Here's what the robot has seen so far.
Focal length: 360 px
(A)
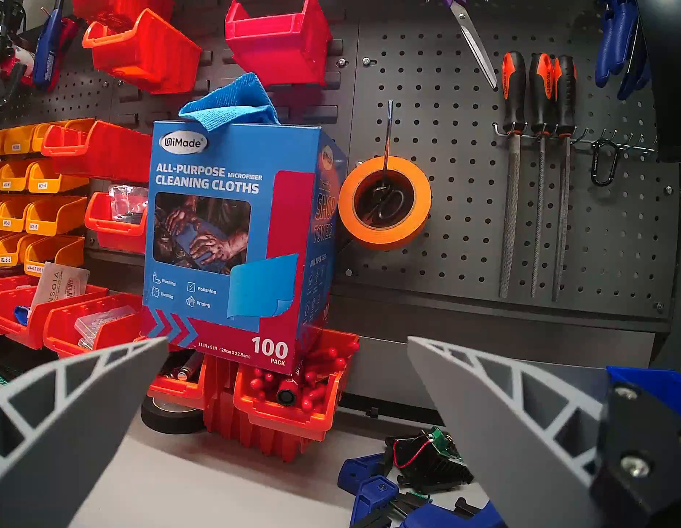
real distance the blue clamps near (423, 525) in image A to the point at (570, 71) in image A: 53.7 cm
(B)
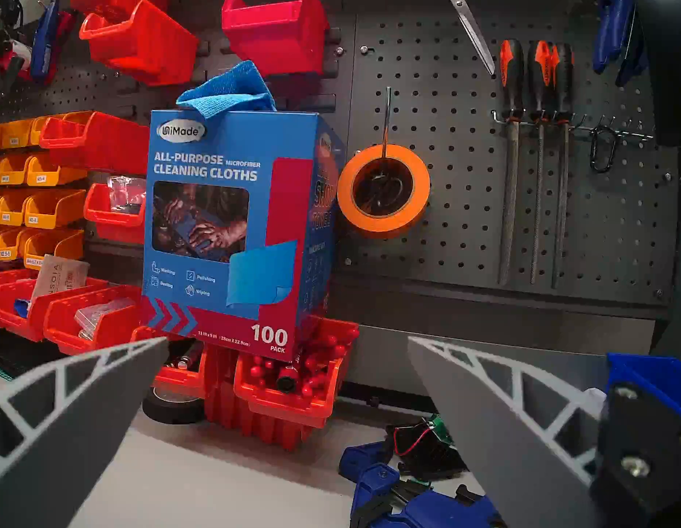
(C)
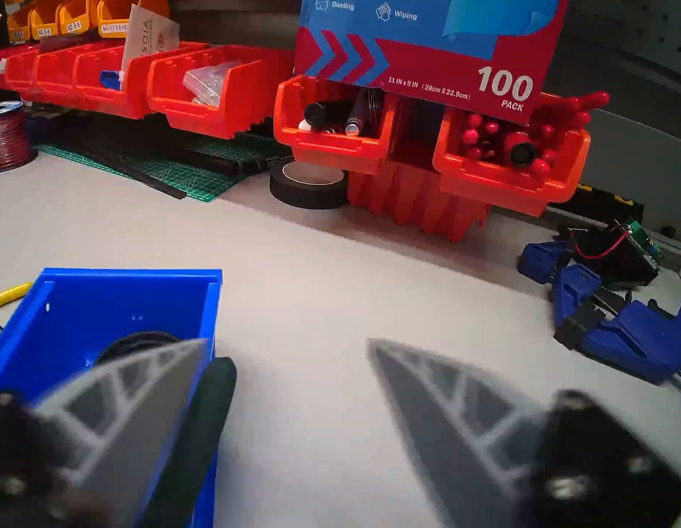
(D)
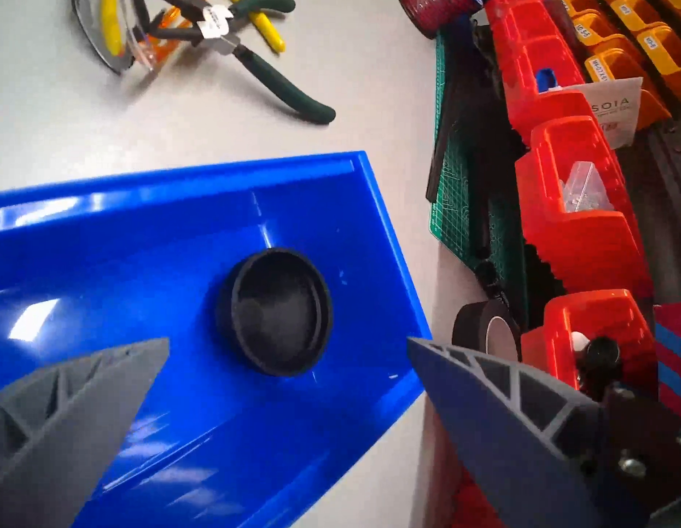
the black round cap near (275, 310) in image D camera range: 16.6 cm
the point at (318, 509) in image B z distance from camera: 34.6 cm
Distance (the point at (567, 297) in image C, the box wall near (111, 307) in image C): 35.3 cm
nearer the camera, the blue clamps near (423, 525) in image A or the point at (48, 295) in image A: the blue clamps near (423, 525) in image A
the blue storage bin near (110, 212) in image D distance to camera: 8.0 cm
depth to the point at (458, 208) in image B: 47.7 cm
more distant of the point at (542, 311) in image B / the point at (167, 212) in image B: the point at (542, 311) in image B
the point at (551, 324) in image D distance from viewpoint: 21.4 cm
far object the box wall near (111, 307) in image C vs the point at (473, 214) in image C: the point at (473, 214) in image C
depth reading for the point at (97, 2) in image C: 41.0 cm
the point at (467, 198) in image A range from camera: 47.6 cm
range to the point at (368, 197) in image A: 47.0 cm
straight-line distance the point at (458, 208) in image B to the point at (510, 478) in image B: 44.4 cm
